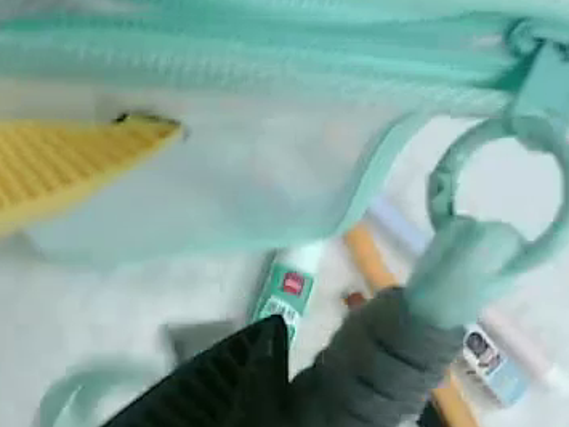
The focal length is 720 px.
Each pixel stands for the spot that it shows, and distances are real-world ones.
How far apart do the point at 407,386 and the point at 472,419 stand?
216 millimetres

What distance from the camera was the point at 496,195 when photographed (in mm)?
358

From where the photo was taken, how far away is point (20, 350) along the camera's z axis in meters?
0.29

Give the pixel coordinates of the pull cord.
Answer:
(363, 376)

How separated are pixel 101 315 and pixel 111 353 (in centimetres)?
1.6

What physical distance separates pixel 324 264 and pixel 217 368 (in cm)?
21.7

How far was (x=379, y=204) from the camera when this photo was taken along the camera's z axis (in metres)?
0.34

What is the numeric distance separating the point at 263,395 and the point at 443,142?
0.27 m

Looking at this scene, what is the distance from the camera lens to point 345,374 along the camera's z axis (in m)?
0.12

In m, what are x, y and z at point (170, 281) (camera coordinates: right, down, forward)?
(-0.048, 0.029, 0.309)

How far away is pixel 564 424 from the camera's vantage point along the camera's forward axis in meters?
0.33

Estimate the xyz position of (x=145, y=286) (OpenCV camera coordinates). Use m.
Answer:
(-0.058, 0.031, 0.307)

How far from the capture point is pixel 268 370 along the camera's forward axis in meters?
0.12

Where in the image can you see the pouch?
(258, 45)

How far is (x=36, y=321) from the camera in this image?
11.57 inches

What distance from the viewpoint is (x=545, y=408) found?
328mm
